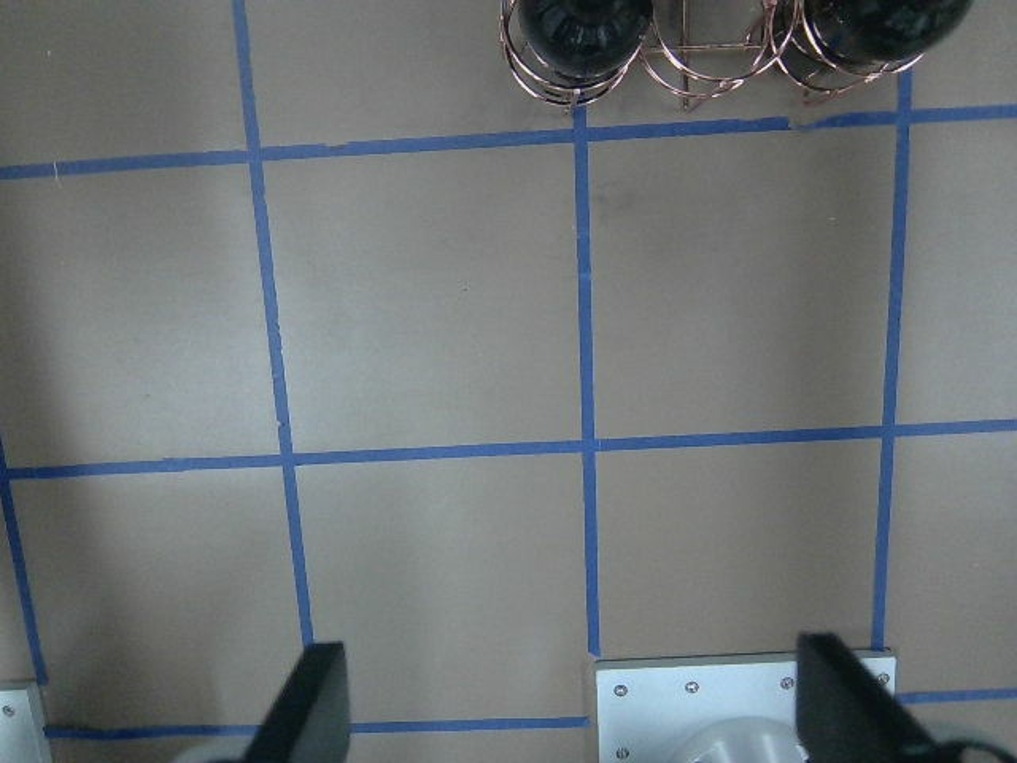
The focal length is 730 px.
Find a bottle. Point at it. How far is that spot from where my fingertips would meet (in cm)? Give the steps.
Where the fingertips would meet: at (567, 652), depth ~ 16.0 cm
Bottle: at (583, 38), depth ~ 37.6 cm
Ahead = object depth - fingertip depth = 37.6 - 16.0 = 21.6 cm
Right of the fingertips ~ 2.3 cm
Down from the fingertips ~ -23.3 cm
Total distance = sqrt(ahead**2 + right**2 + down**2) = sqrt(21.6**2 + 2.3**2 + (-23.3)**2) = 31.9 cm
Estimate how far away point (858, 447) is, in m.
0.585
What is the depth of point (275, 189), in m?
0.554
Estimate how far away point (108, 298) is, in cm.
57.2
